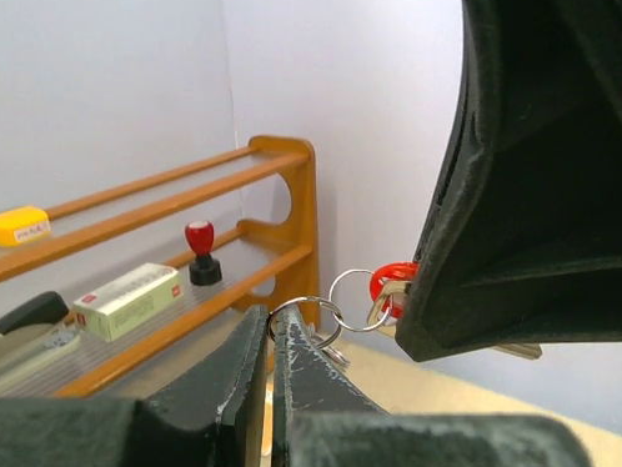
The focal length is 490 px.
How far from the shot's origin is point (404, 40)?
60.2cm

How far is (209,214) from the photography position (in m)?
0.75

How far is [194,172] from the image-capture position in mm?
597

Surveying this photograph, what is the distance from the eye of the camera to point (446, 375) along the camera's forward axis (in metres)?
0.67

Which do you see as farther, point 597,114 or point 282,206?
point 282,206

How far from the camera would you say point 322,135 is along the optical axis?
714 mm

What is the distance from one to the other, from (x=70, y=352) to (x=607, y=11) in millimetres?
528

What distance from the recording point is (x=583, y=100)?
0.258 feet

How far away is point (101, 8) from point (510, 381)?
2.325 ft

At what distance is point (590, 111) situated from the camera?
0.08m

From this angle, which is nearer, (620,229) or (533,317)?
(620,229)

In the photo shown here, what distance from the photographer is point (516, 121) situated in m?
0.08

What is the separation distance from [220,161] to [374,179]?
0.21 metres

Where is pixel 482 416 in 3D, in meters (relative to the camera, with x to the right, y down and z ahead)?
(0.012, 0.012, 0.033)

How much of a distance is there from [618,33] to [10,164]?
594 millimetres

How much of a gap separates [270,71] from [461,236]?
67.3 centimetres

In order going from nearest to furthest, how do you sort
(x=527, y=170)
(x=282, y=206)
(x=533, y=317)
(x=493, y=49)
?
(x=493, y=49)
(x=527, y=170)
(x=533, y=317)
(x=282, y=206)

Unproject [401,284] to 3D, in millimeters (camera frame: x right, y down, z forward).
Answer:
(25, 14, 137)

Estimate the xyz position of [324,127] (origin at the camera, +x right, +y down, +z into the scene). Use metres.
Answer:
(0.019, -0.153, 0.708)

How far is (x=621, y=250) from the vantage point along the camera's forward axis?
96 millimetres

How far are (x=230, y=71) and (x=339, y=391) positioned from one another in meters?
0.76

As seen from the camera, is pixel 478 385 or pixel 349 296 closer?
pixel 478 385

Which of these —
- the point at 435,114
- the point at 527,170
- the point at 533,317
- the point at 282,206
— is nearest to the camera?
the point at 527,170
